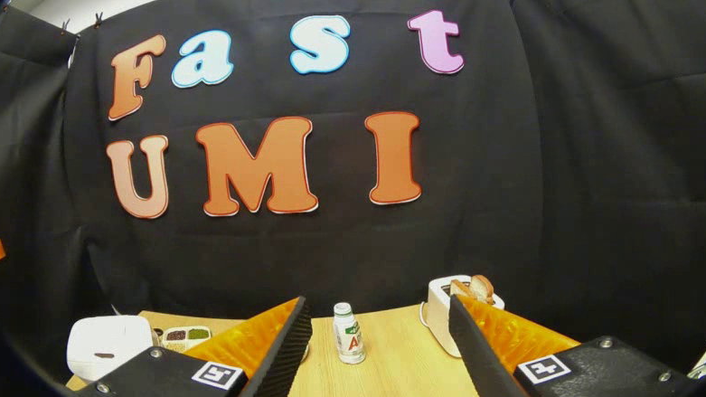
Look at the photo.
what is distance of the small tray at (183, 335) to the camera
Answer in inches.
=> 26.2
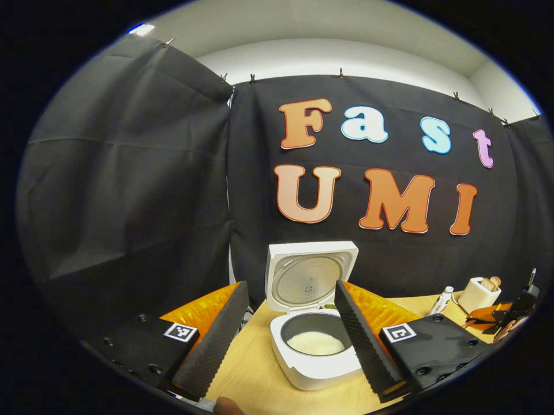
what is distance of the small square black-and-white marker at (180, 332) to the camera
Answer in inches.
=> 2.4
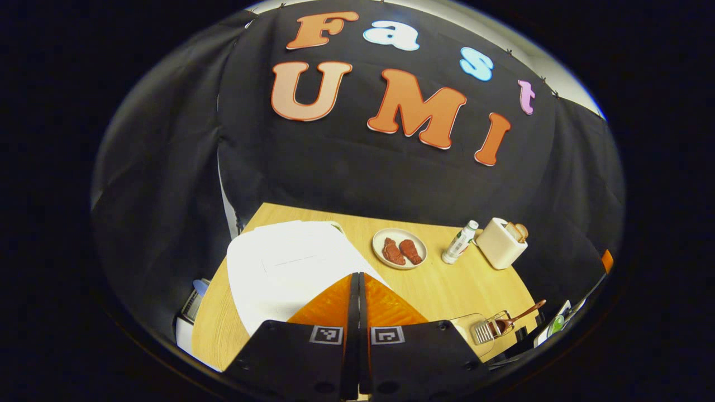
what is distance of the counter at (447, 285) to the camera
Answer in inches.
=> 19.1
